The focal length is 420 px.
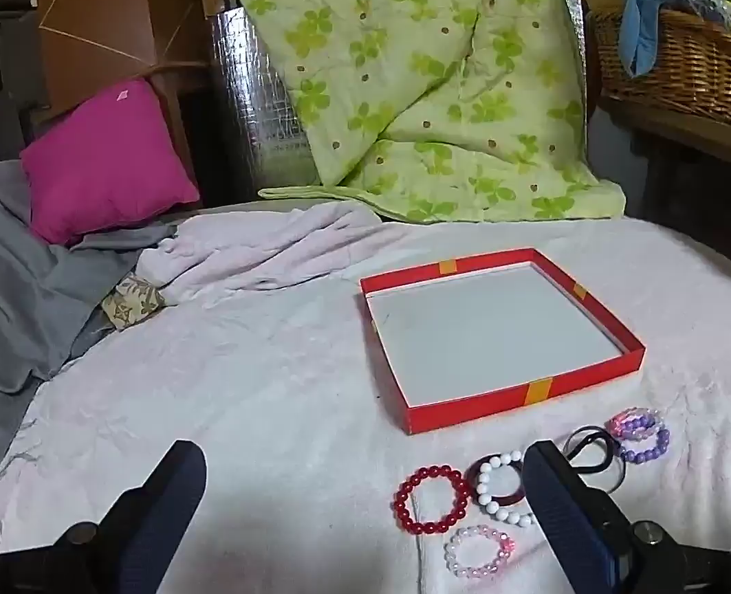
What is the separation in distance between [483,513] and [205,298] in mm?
601

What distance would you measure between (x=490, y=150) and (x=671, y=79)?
48.1 centimetres

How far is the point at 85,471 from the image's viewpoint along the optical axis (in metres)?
0.364

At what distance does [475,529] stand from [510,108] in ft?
3.185

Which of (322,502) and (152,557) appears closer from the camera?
(152,557)

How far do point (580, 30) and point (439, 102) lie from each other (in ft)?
1.443

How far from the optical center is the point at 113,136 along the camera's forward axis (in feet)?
2.578

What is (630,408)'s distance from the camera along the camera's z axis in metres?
0.350

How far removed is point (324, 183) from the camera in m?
1.039

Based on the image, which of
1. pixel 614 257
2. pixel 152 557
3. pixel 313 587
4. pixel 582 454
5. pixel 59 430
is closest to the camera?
pixel 152 557

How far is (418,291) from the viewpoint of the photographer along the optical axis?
62.5cm

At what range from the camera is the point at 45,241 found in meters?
0.711

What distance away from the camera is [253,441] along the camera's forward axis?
394 mm

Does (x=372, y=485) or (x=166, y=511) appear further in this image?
(x=372, y=485)

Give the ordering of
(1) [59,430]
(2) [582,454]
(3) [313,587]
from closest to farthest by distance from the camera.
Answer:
(3) [313,587] < (2) [582,454] < (1) [59,430]

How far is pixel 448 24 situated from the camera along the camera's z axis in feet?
2.768

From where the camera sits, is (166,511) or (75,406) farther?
(75,406)

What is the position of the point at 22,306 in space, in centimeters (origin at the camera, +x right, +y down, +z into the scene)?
(-63.1, 0.3, 58.7)

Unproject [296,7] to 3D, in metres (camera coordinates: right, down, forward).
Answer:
(-0.167, -0.730, 0.865)

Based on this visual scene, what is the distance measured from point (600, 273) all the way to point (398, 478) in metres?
0.509

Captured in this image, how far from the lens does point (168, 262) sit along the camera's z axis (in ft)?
2.441

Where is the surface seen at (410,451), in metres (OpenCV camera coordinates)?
(0.041, 0.139, 0.361)

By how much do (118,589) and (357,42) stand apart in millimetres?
1081
